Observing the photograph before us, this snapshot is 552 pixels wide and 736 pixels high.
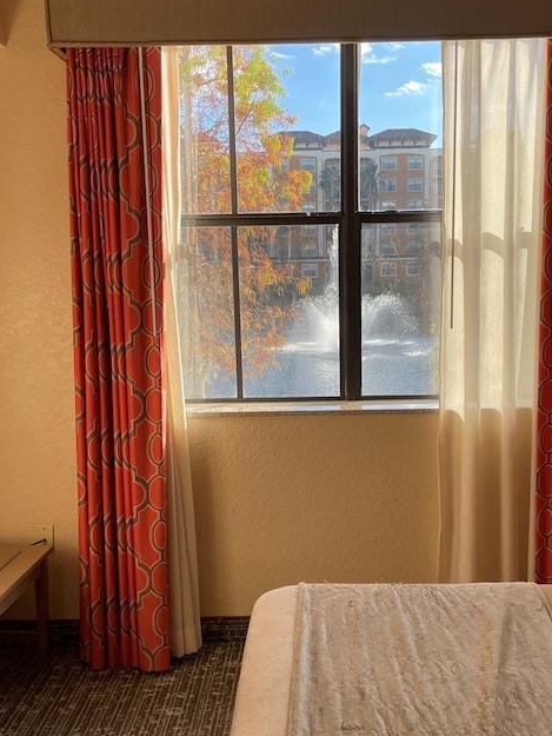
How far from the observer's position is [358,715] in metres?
1.56

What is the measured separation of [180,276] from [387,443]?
1.01m

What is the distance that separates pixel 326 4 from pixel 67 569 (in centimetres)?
227

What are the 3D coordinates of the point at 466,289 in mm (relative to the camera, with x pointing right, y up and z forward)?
(695, 288, 2875)

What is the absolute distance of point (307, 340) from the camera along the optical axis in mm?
3116

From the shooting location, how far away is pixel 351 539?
308 centimetres

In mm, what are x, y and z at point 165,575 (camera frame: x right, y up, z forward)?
(-405, -761, 2944)

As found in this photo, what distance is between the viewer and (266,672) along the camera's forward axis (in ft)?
5.70

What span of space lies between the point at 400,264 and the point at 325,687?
5.86 feet

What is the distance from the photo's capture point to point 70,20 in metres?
2.67

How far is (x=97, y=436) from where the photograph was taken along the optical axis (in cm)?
291

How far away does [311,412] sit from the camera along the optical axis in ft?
9.93

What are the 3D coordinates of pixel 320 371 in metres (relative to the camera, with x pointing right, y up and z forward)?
(0.18, -0.01, 3.14)

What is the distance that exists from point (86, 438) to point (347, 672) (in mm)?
1515

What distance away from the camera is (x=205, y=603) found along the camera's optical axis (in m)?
3.15

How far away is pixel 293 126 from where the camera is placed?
9.88ft

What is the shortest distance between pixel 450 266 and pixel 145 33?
132cm

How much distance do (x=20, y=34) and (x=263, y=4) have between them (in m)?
0.91
